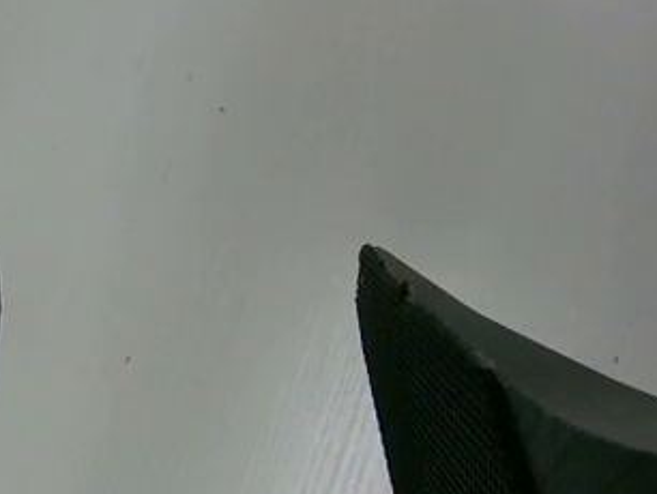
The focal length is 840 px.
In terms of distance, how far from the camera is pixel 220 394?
40.4 cm

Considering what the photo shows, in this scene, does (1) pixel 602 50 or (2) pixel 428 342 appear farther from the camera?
(1) pixel 602 50

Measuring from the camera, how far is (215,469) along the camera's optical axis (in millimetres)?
400

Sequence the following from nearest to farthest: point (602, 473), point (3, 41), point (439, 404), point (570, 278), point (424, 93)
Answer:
point (602, 473) < point (439, 404) < point (570, 278) < point (424, 93) < point (3, 41)

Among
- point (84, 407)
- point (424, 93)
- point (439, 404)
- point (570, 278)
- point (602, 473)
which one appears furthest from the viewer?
point (84, 407)

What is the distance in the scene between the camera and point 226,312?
41.0 cm

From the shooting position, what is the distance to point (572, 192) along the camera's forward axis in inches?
13.98

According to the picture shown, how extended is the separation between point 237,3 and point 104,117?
0.10 m

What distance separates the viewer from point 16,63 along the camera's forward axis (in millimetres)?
496

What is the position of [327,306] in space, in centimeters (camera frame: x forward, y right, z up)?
(38.9, -0.2, -2.6)

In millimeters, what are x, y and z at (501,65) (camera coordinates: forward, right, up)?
(374, 74, 79)

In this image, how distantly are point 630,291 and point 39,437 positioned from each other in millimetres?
298

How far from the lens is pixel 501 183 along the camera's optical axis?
36.7 cm

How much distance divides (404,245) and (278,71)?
111 millimetres

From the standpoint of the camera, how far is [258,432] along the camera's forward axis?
39.4 cm

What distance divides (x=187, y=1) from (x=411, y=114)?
14.9cm

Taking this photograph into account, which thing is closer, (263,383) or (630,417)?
(630,417)

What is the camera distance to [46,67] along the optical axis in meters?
0.48

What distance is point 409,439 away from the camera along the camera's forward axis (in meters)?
0.12

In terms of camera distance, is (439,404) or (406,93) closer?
(439,404)

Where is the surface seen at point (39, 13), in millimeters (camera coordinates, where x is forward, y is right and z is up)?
(495, -180, 146)

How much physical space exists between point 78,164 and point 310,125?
0.14 metres

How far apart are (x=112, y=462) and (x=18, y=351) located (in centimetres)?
8.9
